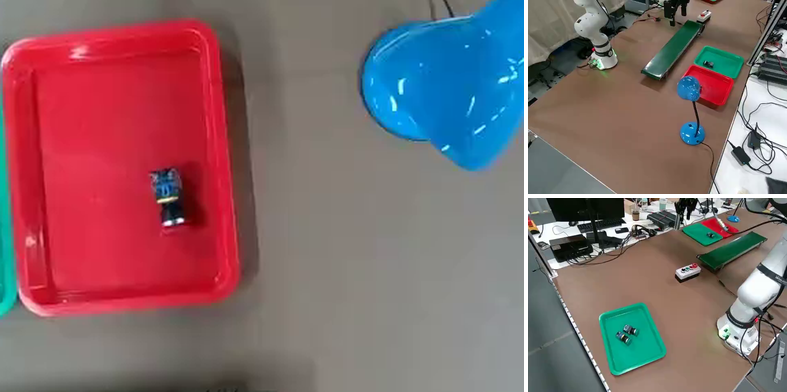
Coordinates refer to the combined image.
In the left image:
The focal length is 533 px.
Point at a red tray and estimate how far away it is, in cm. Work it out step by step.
Pixel: (124, 169)
Endpoints: (107, 29), (133, 309)
Size in pixels = √((133 − 107)² + (309 − 29)²) = 281 px
Actual size ≈ 33.1 cm
Depth = focal length × actual size / size in pixels = 533 × 33.1 / 281 = 62.8 cm
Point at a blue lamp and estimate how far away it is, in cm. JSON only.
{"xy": [491, 54], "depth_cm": 31.9}
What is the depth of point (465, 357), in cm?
62.5
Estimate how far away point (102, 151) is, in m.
0.652
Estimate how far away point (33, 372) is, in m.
0.655
